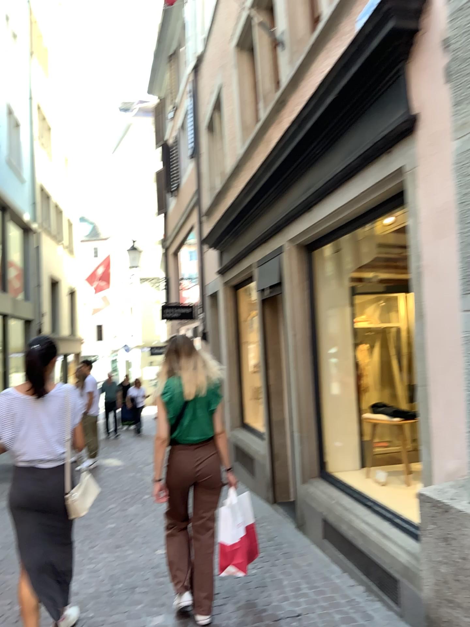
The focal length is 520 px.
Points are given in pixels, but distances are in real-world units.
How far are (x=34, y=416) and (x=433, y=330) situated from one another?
206 centimetres

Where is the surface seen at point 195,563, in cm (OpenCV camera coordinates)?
(-23, 146, 304)

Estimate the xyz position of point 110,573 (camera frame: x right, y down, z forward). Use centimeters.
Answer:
(-92, 191, 384)

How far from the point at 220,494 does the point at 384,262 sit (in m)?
2.69

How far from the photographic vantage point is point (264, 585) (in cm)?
343

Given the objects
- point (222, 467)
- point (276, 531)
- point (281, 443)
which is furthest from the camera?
point (281, 443)

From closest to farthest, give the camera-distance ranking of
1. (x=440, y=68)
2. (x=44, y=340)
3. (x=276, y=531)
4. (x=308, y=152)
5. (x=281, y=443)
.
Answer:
1. (x=440, y=68)
2. (x=44, y=340)
3. (x=308, y=152)
4. (x=276, y=531)
5. (x=281, y=443)

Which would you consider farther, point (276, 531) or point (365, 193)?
point (276, 531)

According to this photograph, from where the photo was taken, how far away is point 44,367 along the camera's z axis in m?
2.74

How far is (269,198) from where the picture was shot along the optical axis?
15.9 feet

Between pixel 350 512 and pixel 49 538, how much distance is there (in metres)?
1.96

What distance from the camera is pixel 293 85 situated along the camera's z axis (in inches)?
173

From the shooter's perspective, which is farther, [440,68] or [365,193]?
[365,193]

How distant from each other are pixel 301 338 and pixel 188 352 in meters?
1.62

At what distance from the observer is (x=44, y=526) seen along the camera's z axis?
9.26 feet

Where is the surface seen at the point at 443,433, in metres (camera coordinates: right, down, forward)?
(0.94, 0.55, 2.38)

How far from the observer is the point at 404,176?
9.08 ft

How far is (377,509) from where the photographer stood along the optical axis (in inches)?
137

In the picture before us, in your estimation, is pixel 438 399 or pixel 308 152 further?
pixel 308 152

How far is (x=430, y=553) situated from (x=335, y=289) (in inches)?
104

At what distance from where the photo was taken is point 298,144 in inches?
158

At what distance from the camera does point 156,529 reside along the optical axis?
15.6 feet

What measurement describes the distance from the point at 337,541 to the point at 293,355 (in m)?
1.51
